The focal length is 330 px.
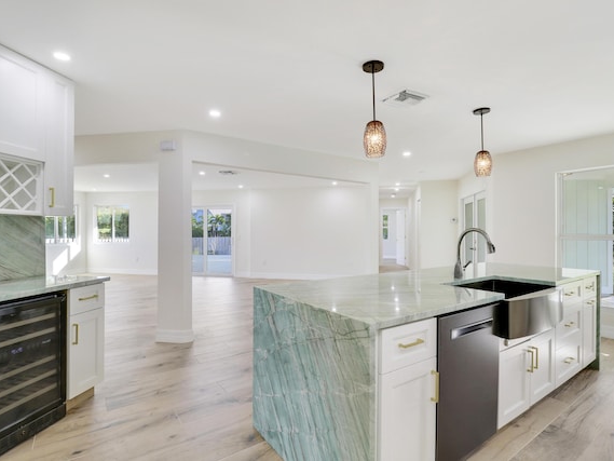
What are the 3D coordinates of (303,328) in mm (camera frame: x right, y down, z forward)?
(-18, 484, 1633)

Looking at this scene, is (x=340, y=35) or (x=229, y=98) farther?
(x=229, y=98)

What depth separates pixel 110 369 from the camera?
3009mm

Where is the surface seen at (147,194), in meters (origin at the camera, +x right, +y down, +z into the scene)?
(-4.61, -1.03, 9.47)

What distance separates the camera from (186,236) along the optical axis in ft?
12.3

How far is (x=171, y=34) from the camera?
202cm

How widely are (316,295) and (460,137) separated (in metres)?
3.54

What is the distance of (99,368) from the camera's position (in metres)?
2.50

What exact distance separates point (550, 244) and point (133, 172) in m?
7.21

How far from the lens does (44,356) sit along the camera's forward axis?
6.77 feet

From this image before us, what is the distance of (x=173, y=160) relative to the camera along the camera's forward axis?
378cm

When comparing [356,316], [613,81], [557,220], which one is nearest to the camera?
[356,316]

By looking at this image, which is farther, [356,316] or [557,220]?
[557,220]

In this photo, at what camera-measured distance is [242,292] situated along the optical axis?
6.94 meters

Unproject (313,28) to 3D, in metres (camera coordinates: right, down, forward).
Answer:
(0.04, -1.20, 1.97)

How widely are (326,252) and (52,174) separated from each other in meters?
6.76

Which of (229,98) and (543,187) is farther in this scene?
(543,187)

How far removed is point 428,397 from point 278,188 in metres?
7.71

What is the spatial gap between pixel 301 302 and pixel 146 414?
1555mm

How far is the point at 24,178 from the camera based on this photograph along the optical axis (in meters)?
2.41

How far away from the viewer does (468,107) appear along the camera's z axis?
325cm

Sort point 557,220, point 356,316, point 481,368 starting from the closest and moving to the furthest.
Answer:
point 356,316 < point 481,368 < point 557,220

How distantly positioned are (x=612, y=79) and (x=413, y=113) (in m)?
1.52
